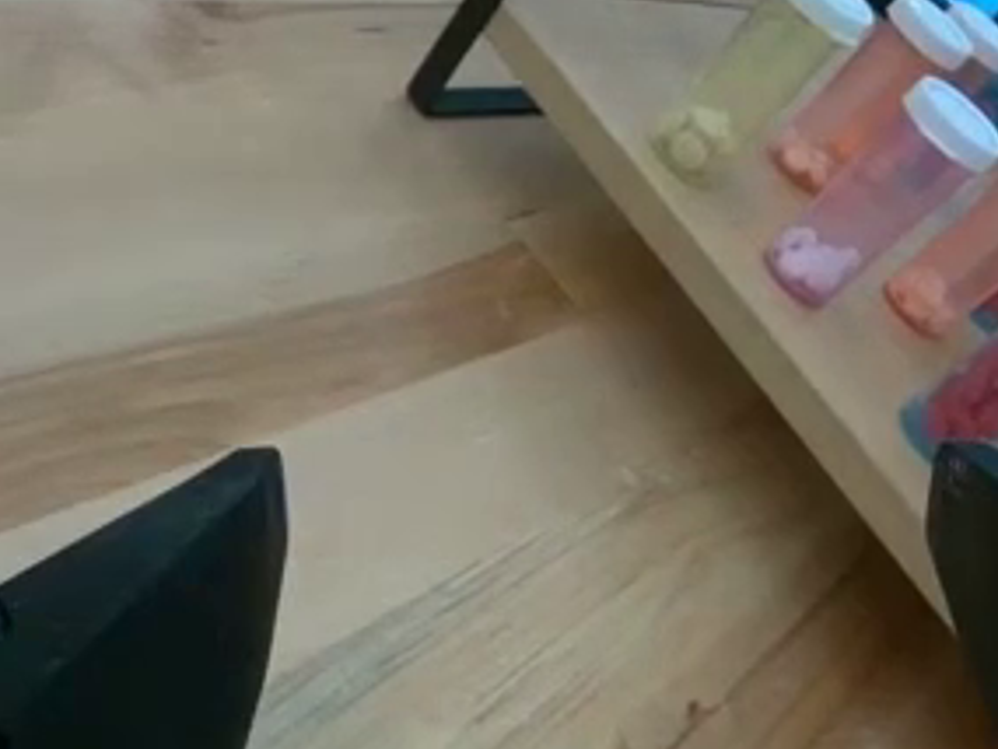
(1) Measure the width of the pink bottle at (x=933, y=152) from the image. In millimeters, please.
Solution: 22 mm
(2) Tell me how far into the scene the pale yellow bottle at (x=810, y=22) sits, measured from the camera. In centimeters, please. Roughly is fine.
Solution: 28 cm
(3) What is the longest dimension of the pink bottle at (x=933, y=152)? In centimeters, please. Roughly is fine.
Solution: 6 cm
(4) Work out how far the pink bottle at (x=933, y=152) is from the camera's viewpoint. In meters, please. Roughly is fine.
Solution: 0.27 m
